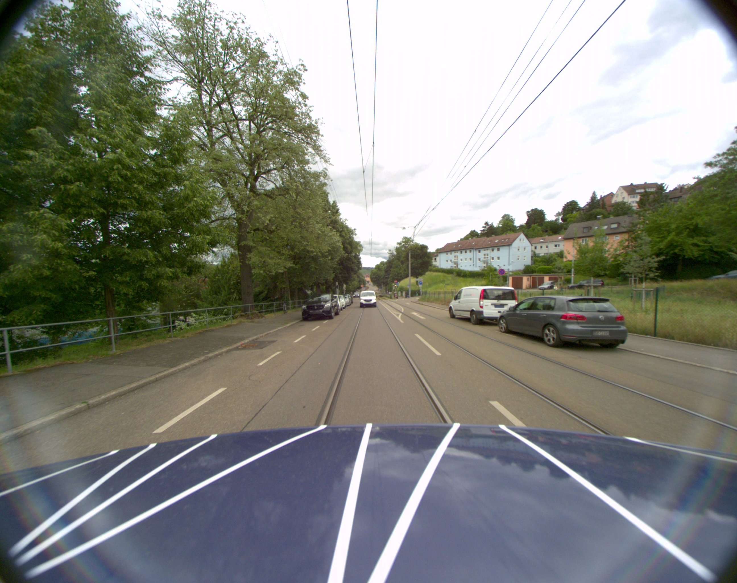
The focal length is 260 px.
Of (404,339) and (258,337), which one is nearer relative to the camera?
(404,339)

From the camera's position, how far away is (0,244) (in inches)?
188

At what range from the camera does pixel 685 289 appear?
96.3 feet

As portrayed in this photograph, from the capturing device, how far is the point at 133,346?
27.0 feet

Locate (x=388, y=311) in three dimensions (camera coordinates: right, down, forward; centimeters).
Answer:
(167, 149, 2271)

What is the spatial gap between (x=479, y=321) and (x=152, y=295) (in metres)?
12.4

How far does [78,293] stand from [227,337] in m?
4.53

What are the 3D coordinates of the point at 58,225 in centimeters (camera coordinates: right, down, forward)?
(-666, -148, 553)

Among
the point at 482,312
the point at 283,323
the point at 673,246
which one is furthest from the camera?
the point at 673,246

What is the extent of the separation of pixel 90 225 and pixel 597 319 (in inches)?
483

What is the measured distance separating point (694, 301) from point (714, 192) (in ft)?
36.0

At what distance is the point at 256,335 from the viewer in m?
11.1

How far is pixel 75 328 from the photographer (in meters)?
7.28

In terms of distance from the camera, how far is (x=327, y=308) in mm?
16204

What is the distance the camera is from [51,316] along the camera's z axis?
6.31 m

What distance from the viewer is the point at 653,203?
39.9 meters

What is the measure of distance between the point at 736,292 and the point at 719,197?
1018 centimetres

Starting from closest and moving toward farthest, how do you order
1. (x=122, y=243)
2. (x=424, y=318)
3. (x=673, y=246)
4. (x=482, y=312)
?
(x=122, y=243), (x=482, y=312), (x=424, y=318), (x=673, y=246)

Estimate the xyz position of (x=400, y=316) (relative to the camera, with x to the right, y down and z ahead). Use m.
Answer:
(2.17, 1.53, 18.32)

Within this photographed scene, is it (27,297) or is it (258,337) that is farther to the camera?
(258,337)

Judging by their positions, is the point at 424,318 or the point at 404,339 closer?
the point at 404,339

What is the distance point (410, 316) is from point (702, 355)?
41.0 feet

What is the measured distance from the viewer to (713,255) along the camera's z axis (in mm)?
33678
